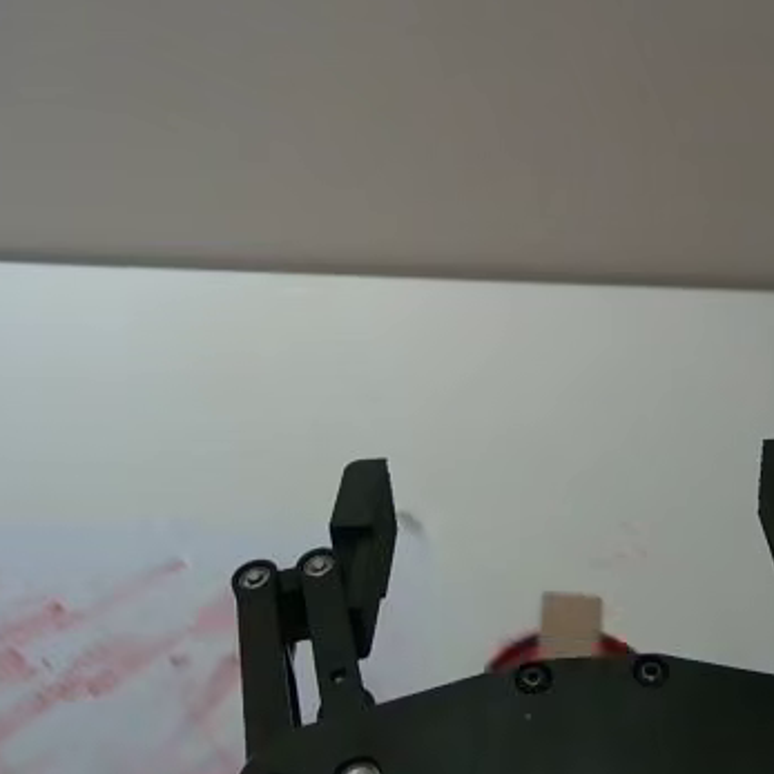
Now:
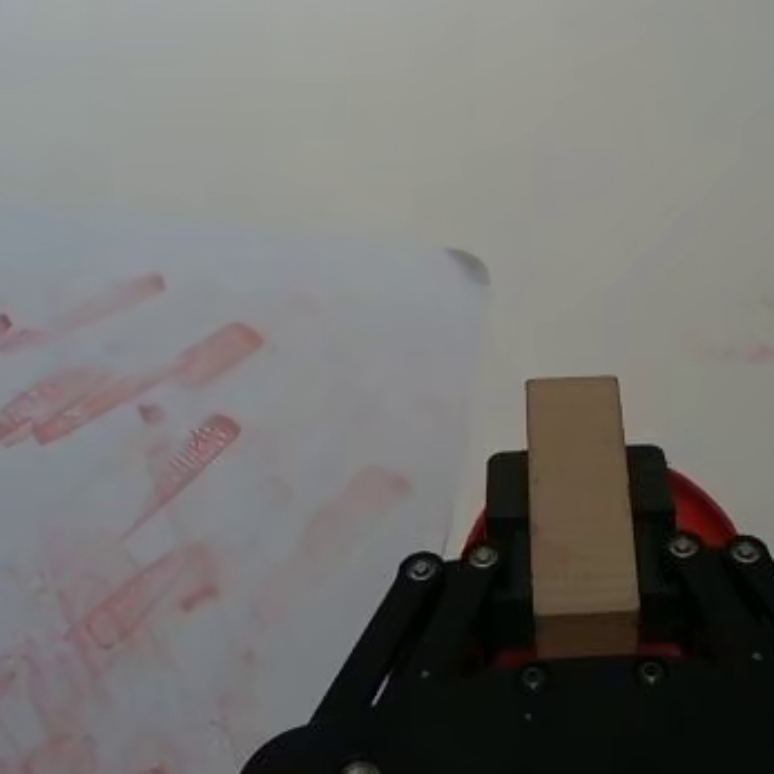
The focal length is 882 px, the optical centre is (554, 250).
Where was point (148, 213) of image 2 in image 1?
[163, 511]
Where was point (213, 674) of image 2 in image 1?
out of view
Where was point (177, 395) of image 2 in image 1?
[198, 646]
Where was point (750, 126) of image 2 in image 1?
[606, 395]
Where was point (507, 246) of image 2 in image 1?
[436, 504]
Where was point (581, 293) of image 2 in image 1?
[493, 532]
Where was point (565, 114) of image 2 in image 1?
[471, 402]
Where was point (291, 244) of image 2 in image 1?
[274, 522]
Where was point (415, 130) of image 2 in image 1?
[361, 426]
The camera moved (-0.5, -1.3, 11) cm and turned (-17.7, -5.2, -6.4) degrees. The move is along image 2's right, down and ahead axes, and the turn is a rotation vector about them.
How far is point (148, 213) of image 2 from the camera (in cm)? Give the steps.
In image 1: (163, 511)
Lens distortion: small
Without the rotation = (163, 511) rotated by (17.7, 5.2, 6.4) degrees = (257, 190)
Disparity in x = 257 - 148 = 109 px
Pixels from centre = 257 - 554 = -297 px
Depth = (focal length · move right - pixels from centre · move ahead) / disparity = (882 · (-0.5) - (-297) · 11) / 109 = (-441 - (-3267)) / 109 = 2826 / 109 = 25.9 cm
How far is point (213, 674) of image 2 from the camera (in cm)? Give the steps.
In image 1: out of view, so can't triangulate
Estimated depth ≈ 18.4 cm
